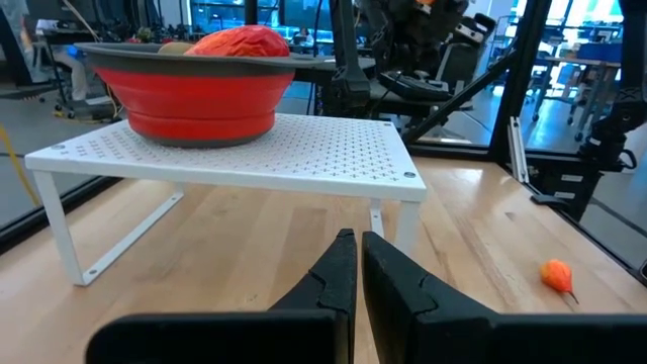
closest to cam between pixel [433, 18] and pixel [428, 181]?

pixel [433, 18]

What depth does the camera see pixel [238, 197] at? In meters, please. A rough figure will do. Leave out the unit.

0.52

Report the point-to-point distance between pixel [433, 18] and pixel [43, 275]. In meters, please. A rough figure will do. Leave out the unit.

0.55

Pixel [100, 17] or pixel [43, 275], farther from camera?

pixel [100, 17]

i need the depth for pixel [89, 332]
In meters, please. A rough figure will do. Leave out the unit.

0.28

